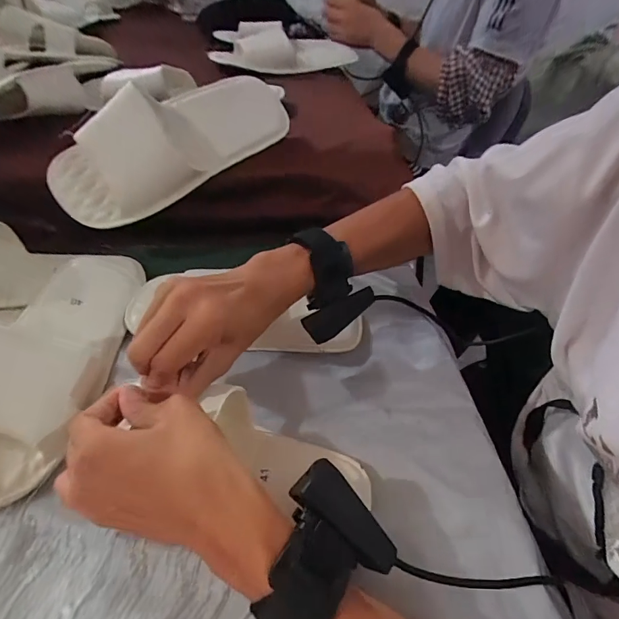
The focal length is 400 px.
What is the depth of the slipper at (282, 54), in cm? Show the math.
Edges: (207, 54), (357, 54)
Actual size across the view ≈ 28.7 cm
Size in pixels = 357 - 207 = 150 px
Distance from the camera = focal length * actual size / size in pixels = 400 * 28.7 / 150 = 76.5 cm
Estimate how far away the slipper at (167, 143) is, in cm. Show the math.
Edges: (65, 211), (278, 86)
Actual size across the view ≈ 28.6 cm
Size in pixels = sqrt((278 - 65)^2 + (211 - 86)^2) = 247 px
Distance from the camera = focal length * actual size / size in pixels = 400 * 28.6 / 247 = 46.3 cm
